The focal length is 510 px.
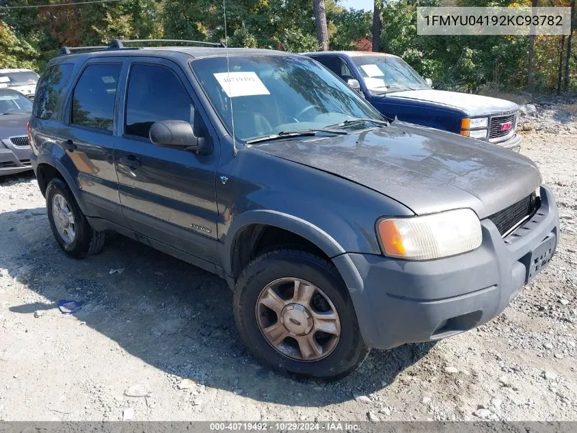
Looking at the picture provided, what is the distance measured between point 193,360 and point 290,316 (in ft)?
2.72

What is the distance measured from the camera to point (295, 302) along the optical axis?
2.92 m

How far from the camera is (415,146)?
3.35 meters

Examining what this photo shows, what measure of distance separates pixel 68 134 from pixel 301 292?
2919mm

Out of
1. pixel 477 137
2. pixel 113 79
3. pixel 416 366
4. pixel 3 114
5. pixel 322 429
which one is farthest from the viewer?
pixel 3 114

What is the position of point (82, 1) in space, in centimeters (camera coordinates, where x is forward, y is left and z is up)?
(2631, 1065, 1113)

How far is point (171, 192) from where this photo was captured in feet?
11.6

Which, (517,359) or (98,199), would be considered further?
(98,199)

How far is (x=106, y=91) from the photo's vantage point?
4.22 meters

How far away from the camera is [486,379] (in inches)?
120

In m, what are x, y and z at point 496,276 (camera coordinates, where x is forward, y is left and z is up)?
(2.63, -1.07, -0.31)

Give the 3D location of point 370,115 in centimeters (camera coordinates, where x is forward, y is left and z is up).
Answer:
(406, -65, 81)

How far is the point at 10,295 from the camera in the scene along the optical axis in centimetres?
441

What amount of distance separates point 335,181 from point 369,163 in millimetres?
322

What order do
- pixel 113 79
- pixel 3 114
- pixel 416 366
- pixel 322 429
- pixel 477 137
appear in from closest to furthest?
pixel 322 429 < pixel 416 366 < pixel 113 79 < pixel 477 137 < pixel 3 114

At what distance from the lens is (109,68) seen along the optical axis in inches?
166

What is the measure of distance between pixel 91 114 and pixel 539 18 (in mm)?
16084

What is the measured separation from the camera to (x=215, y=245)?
336cm

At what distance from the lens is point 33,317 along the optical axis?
4.02 metres

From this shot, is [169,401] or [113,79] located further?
[113,79]

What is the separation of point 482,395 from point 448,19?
1754 cm

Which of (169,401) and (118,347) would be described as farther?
(118,347)

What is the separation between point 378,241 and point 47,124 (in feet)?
12.4
